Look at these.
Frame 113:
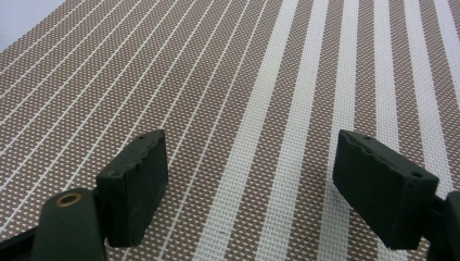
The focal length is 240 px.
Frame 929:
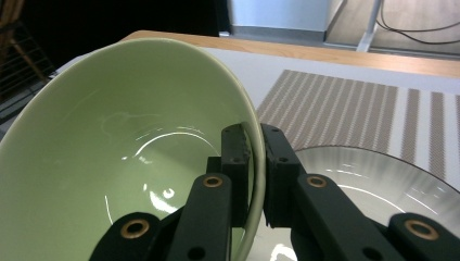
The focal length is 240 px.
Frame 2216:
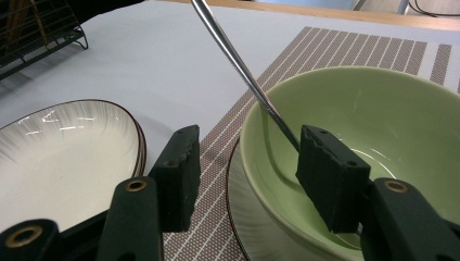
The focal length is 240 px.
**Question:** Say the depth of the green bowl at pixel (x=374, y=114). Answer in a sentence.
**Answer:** By my estimate, the green bowl at pixel (x=374, y=114) is 16.0 centimetres from the camera.

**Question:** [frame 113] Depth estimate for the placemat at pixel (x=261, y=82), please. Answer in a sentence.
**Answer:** From where the picture was taken, the placemat at pixel (x=261, y=82) is about 13.7 centimetres away.

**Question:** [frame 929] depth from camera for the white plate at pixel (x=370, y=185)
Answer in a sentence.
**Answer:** The white plate at pixel (x=370, y=185) sits 20.1 centimetres from the camera.

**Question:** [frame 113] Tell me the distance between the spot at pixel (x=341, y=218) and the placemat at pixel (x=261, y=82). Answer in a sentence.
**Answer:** The estimated distance from the placemat at pixel (x=261, y=82) to the spot at pixel (x=341, y=218) is 8.1 centimetres.

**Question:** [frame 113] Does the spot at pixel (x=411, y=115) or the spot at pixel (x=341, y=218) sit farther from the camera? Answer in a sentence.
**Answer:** Seen from the camera, of the spot at pixel (x=411, y=115) and the spot at pixel (x=341, y=218) the further one is the spot at pixel (x=411, y=115).

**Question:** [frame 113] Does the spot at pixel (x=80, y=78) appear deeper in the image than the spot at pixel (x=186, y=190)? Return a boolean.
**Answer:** true

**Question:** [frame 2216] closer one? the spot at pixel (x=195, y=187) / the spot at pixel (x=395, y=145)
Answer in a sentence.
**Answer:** Of the spot at pixel (x=195, y=187) and the spot at pixel (x=395, y=145), the camera is closer to the spot at pixel (x=195, y=187).

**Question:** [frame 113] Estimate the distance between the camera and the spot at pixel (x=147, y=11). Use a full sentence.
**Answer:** The distance from the camera to the spot at pixel (x=147, y=11) comes out to 16.9 centimetres.

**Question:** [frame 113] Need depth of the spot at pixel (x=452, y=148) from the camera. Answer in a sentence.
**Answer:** The spot at pixel (x=452, y=148) is at a depth of 11.9 centimetres.

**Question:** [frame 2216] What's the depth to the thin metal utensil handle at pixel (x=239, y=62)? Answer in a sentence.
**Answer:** The distance from the camera to the thin metal utensil handle at pixel (x=239, y=62) is 14.9 centimetres.

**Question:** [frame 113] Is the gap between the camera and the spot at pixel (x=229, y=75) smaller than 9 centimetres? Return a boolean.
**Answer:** false

